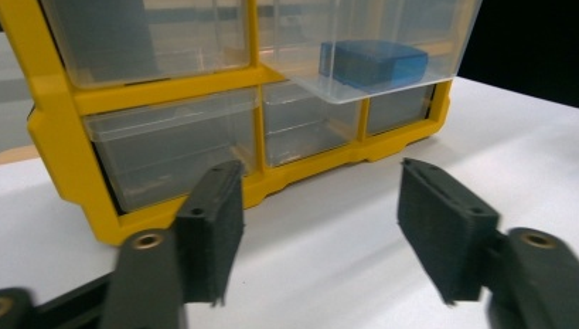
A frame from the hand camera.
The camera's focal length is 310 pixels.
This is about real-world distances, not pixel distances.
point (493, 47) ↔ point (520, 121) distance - 62 cm.
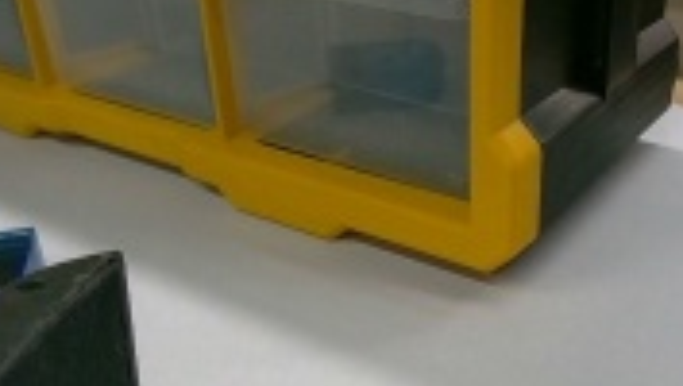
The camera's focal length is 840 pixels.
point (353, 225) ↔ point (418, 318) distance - 5 cm.
